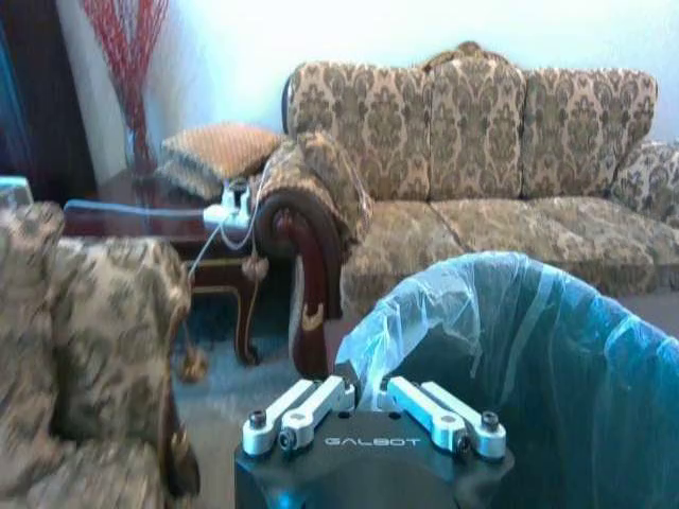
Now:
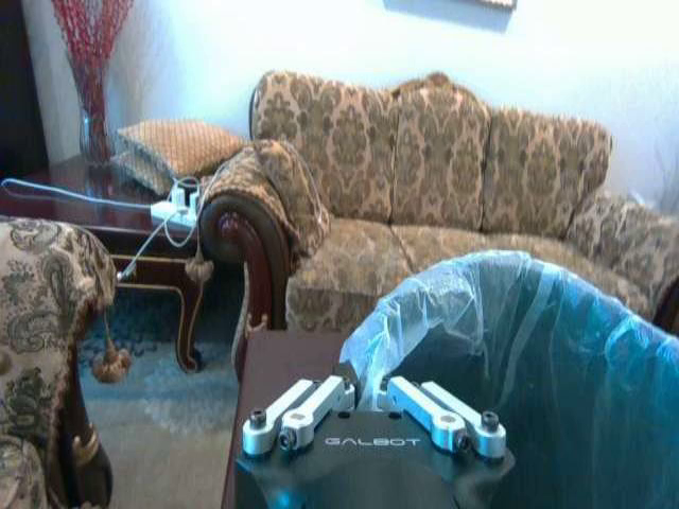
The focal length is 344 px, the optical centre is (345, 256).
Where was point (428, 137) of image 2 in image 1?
[463, 109]
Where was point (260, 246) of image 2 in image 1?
[313, 239]
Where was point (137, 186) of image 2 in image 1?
[183, 193]
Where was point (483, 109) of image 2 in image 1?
[518, 73]
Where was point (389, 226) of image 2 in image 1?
[429, 203]
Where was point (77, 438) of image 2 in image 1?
[175, 436]
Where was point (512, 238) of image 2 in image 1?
[555, 200]
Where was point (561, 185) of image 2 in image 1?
[604, 139]
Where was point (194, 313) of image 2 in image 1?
[251, 310]
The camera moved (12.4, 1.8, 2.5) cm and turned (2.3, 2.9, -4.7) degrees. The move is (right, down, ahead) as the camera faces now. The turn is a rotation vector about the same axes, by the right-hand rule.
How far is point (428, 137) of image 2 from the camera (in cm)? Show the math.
Match in image 1: (463, 109)
Lens distortion: small, but non-square pixels can throw off triangulation
Estimated depth ≈ 178.5 cm
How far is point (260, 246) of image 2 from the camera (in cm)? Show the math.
Match in image 1: (313, 239)
Lens distortion: small
Without the rotation = (313, 239) rotated by (-2.3, -2.9, 4.7) degrees = (296, 249)
Parallax in x = 296 - 260 = 36 px
Pixels from centre = 296 - 345 = -49 px
Depth = (focal length * move right - pixels from centre * move ahead) / parallax = (344 * 12.4 - (-49) * 2.5) / 36 = (4265.6 - (-122.5)) / 36 = 4388.1 / 36 = 121.9 cm
